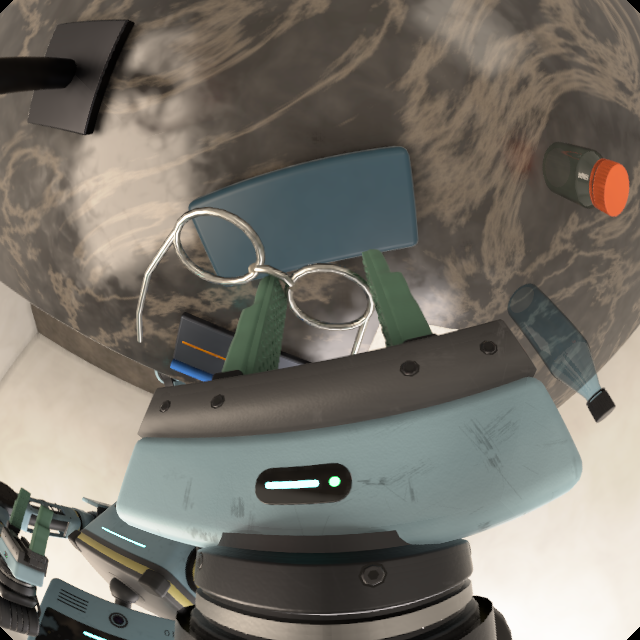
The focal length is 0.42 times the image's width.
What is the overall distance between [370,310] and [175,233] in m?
0.122

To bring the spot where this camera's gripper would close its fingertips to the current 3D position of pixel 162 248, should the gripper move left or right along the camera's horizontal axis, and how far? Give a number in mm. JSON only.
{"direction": "left", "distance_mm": 92}

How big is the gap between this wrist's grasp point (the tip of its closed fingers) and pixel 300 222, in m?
0.090

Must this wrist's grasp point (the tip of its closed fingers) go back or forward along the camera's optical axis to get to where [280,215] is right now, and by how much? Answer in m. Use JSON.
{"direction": "forward", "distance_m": 0.062}

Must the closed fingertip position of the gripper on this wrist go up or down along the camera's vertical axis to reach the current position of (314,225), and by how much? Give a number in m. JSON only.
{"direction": "up", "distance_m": 0.056}

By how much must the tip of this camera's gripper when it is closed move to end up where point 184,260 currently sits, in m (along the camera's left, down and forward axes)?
(0.080, -0.010, -0.013)

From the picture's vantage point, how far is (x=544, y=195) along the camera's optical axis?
8.20 inches

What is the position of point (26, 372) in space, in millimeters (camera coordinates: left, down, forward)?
(2146, 384, 1065)

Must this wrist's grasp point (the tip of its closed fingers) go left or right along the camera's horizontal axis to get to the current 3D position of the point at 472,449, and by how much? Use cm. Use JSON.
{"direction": "right", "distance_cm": 2.6}

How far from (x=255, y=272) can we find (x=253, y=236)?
2.1 centimetres

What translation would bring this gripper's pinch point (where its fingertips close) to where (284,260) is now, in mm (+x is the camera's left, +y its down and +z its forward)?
(34, -30, 88)

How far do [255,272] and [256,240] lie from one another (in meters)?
0.019

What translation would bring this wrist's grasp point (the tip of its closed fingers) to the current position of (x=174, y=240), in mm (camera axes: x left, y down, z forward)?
(82, -20, -22)

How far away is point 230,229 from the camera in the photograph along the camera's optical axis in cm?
21.8

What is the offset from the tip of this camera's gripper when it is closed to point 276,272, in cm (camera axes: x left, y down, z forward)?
(2.5, -0.1, -1.1)

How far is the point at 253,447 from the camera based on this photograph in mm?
52

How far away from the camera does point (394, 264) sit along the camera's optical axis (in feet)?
0.895

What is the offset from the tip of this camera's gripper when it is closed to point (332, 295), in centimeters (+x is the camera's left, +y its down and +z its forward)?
(-1.2, -0.3, 14.6)

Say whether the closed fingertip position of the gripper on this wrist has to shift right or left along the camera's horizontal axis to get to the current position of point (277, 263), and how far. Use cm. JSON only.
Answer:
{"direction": "left", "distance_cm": 4.1}

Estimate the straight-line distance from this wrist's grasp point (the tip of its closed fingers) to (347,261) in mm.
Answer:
128
